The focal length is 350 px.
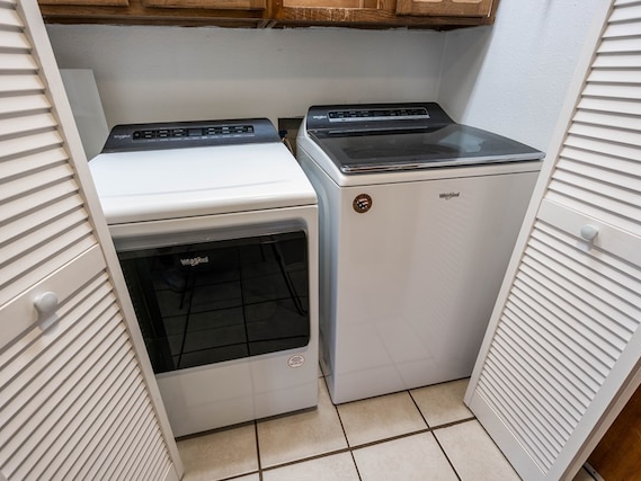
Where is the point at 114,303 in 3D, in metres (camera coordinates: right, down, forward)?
(-0.49, 0.15, 0.81)

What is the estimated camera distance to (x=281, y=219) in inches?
38.0

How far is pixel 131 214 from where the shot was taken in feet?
2.78

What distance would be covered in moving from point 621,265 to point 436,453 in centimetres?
93

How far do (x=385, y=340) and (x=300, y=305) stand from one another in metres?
0.41

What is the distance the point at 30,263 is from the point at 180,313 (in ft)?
1.58

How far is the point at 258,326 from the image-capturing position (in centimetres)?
112

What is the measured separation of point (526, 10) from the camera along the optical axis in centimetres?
123

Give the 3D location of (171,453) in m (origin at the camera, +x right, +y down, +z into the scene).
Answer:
(-0.48, 0.69, 1.11)

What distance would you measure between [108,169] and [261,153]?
0.51 meters

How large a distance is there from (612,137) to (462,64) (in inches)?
38.2

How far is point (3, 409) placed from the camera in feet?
1.80

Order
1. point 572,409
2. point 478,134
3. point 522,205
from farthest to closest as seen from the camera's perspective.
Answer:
1. point 478,134
2. point 522,205
3. point 572,409

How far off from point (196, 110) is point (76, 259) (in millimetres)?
1066

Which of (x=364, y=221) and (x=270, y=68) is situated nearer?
(x=364, y=221)

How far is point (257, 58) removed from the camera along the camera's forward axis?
150cm

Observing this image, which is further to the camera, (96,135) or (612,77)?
(96,135)

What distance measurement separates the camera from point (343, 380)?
139cm

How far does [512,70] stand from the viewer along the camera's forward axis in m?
1.33

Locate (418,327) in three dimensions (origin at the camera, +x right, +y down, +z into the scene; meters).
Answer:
(0.37, 0.33, 1.33)

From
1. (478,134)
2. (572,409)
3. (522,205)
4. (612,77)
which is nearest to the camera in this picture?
(612,77)

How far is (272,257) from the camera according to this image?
3.29 ft

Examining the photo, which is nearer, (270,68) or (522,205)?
(522,205)
